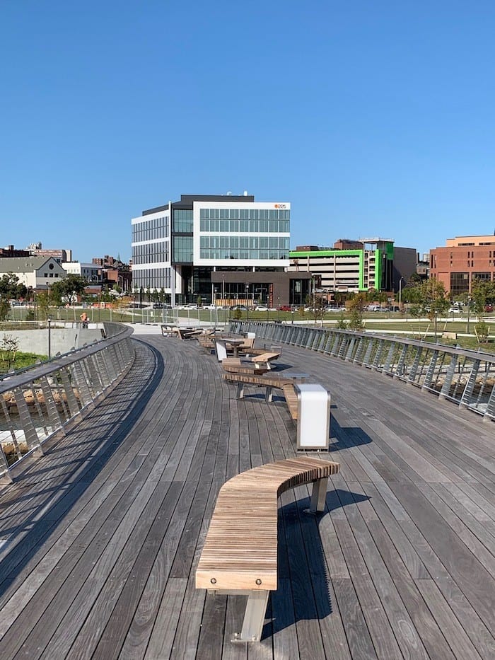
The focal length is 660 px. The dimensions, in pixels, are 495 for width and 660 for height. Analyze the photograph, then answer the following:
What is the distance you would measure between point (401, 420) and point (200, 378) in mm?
6291

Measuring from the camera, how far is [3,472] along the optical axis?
6012 mm

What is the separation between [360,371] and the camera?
16453 mm

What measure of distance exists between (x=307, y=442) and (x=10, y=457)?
225 inches

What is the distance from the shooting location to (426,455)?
7.45 m

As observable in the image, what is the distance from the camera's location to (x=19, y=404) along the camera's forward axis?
671 cm

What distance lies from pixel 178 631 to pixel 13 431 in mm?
3603

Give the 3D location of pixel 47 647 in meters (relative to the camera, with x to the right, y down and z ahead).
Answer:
(-0.99, 1.57, 3.26)

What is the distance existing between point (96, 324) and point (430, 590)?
38.4 meters

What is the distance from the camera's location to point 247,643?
334cm

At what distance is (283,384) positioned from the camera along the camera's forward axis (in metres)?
10.2

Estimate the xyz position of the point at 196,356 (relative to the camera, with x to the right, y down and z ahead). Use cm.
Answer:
(-165, 84, 2122)

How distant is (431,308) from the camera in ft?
144

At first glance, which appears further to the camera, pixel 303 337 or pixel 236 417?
pixel 303 337

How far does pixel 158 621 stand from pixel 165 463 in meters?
3.41

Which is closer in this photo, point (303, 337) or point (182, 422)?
point (182, 422)

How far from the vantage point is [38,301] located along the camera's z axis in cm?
5650

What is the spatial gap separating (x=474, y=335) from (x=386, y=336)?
2863cm

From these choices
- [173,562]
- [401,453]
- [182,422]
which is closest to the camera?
[173,562]

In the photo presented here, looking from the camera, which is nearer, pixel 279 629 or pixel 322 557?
pixel 279 629

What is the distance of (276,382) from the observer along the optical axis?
1023 centimetres

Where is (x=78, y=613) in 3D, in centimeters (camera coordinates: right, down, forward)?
(-92, 155, 362)

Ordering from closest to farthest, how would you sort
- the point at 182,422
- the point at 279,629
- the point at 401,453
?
1. the point at 279,629
2. the point at 401,453
3. the point at 182,422
